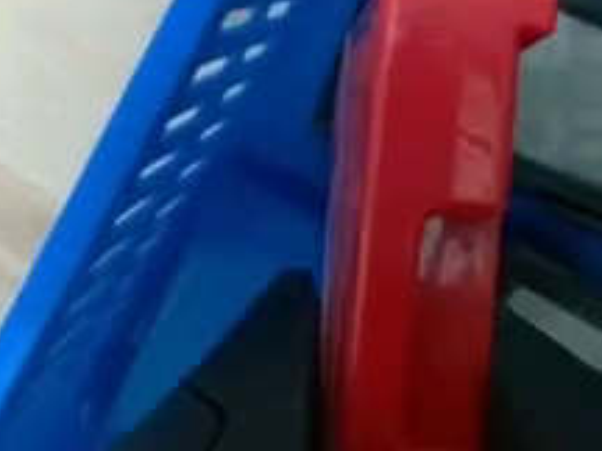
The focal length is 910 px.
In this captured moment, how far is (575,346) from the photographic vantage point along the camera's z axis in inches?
6.00

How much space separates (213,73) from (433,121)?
0.044 meters

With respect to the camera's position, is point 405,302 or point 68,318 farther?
point 68,318

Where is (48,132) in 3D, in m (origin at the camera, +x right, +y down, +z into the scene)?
(-0.044, -0.017, 0.157)

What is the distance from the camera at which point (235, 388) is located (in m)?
0.076

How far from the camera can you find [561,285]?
0.490 feet

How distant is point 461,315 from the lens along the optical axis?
0.258 ft

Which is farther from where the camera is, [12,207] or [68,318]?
[12,207]

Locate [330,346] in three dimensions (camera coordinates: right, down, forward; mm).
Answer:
(3, 11, 87)

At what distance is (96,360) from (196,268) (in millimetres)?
24

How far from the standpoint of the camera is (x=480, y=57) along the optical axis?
7.5 cm

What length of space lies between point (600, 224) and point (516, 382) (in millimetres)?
75

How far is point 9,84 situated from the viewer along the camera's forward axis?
155mm

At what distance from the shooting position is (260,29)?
0.428 feet

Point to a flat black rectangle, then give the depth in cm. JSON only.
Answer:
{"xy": [597, 109], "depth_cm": 13.8}

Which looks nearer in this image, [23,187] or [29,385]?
[29,385]

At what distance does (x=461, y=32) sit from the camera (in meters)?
0.074

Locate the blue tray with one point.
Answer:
[232,129]

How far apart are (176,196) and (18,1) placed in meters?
0.044
